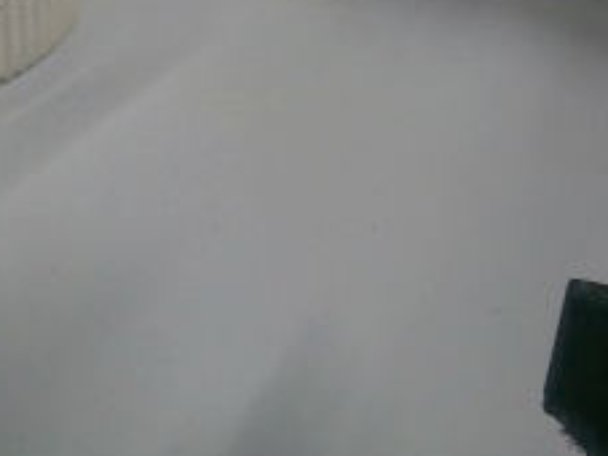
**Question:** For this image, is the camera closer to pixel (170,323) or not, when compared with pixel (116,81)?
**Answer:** Yes.

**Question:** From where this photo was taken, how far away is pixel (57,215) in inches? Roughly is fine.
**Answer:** 8 inches.

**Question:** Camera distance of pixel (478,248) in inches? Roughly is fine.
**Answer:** 10 inches.

